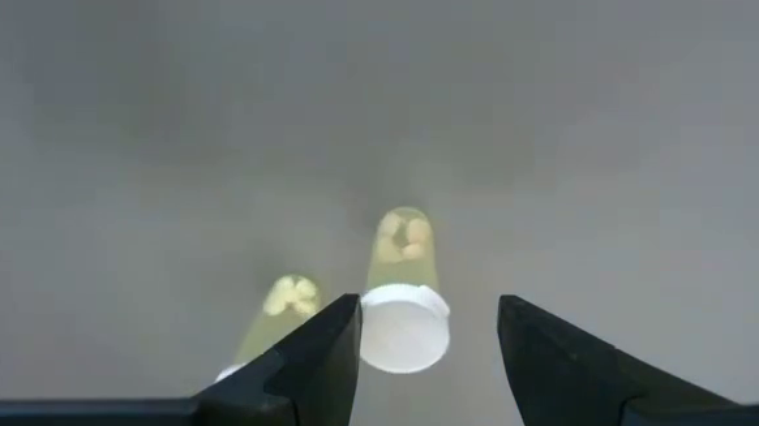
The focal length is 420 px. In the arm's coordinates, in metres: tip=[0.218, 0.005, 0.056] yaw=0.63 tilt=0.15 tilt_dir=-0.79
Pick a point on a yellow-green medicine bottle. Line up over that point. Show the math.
Yellow-green medicine bottle: at (404, 344)
Going straight down, the gripper lands at: (431, 311)
Offset right in the image: about -0.006 m
Offset up in the image: about -0.005 m
Image right, in the arm's axes = (cos(yaw), sin(yaw)) = (cos(0.63), sin(0.63)) = (0.808, 0.589)
Image up, in the arm's axes = (-sin(yaw), cos(yaw)) = (-0.589, 0.808)
Move = offset right * image right + offset up * image up = -0.006 * (0.808, 0.589) + (-0.005) * (-0.589, 0.808) = (-0.002, -0.008) m
Goal = tip + move = (0.218, 0.005) + (-0.002, -0.008) = (0.216, -0.003) m
Distance to move = sqrt((-0.002)^2 + (-0.008)^2) = 0.008 m
Already lined up (within 0.02 m)? 0.008 < 0.02, so yes
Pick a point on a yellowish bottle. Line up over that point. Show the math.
Yellowish bottle: at (291, 306)
Going straight down, the gripper lands at: (431, 311)
Offset right in the image: about -0.049 m
Offset up in the image: about -0.033 m
Image right, in the arm's axes = (cos(yaw), sin(yaw)) = (cos(0.63), sin(0.63)) = (0.808, 0.589)
Image up, in the arm's axes = (-sin(yaw), cos(yaw)) = (-0.589, 0.808)
Move = offset right * image right + offset up * image up = -0.049 * (0.808, 0.589) + (-0.033) * (-0.589, 0.808) = (-0.020, -0.056) m
Goal = tip + move = (0.218, 0.005) + (-0.020, -0.056) = (0.198, -0.051) m
Distance to move = sqrt((-0.020)^2 + (-0.056)^2) = 0.059 m
Already lined up (within 0.02 m)? 0.059 >= 0.02, so no
